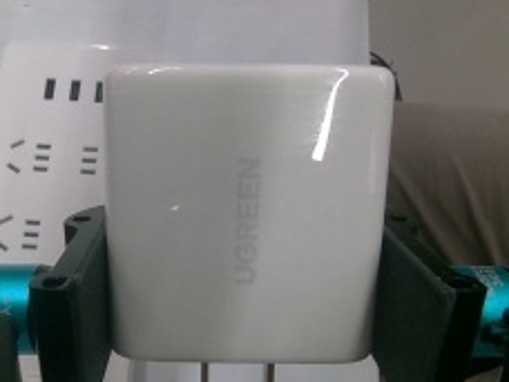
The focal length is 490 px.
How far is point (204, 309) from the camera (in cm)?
9.1
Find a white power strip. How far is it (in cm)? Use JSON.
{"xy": [45, 159], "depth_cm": 25.6}
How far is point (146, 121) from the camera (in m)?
0.084
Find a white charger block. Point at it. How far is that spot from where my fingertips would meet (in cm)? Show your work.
Where the fingertips would meet: pixel (233, 268), depth ≈ 11.4 cm
White charger block: pixel (248, 144), depth ≈ 8.4 cm
Forward = object depth - fingertip depth = 8.4 - 11.4 = -3.0 cm
Right of the fingertips ≈ 0.0 cm
Down from the fingertips ≈ -2.3 cm
Total distance = √(forward² + right² + down²) = √((-3.0)² + 0.0² + (-2.3)²) = 3.8 cm
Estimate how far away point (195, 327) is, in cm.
9.2
